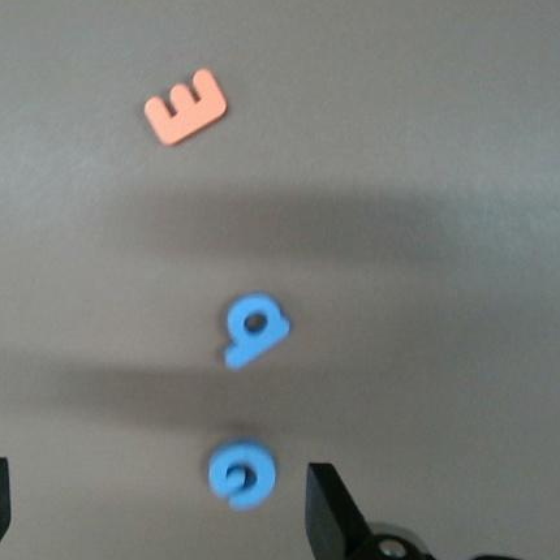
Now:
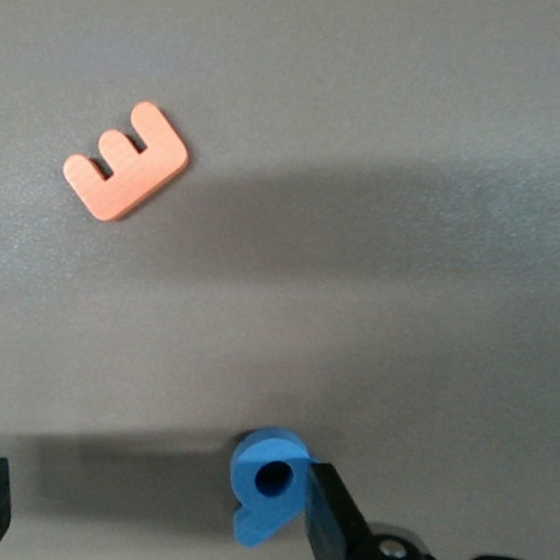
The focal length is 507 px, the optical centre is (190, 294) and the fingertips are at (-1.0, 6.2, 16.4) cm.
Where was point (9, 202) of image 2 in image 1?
[101, 125]
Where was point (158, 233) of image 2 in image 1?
[199, 157]
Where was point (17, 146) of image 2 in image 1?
[112, 87]
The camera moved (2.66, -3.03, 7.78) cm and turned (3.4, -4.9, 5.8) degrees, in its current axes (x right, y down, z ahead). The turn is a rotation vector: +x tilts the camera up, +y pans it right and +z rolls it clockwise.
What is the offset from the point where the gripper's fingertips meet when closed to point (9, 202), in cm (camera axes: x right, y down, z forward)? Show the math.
Same point in image 1: (101, 125)
Lens distortion: small
Corrected for the turn = (101, 125) rotated by (-3.4, 4.9, -5.8) degrees = (132, 167)
Disparity in x = 132 − 9 = 123 px
Pixels from centre = 132 − 190 = -58 px
Depth = (focal length × move right − pixels from centre × move ahead) / disparity = (507 × 2.66 − (-58) × 7.78) / 123 = (1348.62 − (-451.24)) / 123 = 1799.86 / 123 = 14.6 cm
Right of the camera = (x − centre x) × depth / focal length = (9 − 190) × 14.6 / 507 = -5.2 cm
Down from the camera = (y − centre y) × depth / focal length = (202 − 294) × 14.6 / 507 = -2.6 cm
From the fingertips = (right, down, depth) − fingertips = (-5.2, -2.6, 14.6) − (-1.0, 6.2, 16.4) = (-4.2, -8.8, -1.8) cm
Between the fingers? no
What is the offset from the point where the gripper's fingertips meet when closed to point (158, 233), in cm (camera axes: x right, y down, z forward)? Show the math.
Same point in image 1: (199, 157)
Lens distortion: small
Corrected for the turn = (199, 157) rotated by (-3.4, 4.9, -5.8) degrees = (230, 186)
Disparity in x = 230 − 158 = 72 px
Pixels from centre = 230 − 190 = 40 px
Depth = (focal length × move right − pixels from centre × move ahead) / disparity = (507 × 2.66 − 40 × 7.78) / 72 = (1348.62 − 311.2) / 72 = 1037.42 / 72 = 14.4 cm
Right of the camera = (x − centre x) × depth / focal length = (158 − 190) × 14.4 / 507 = -0.9 cm
Down from the camera = (y − centre y) × depth / focal length = (233 − 294) × 14.4 / 507 = -1.7 cm
From the fingertips = (right, down, depth) − fingertips = (-0.9, -1.7, 14.4) − (-1.0, 6.2, 16.4) = (0.1, -7.9, -2.0) cm
Between the fingers? no
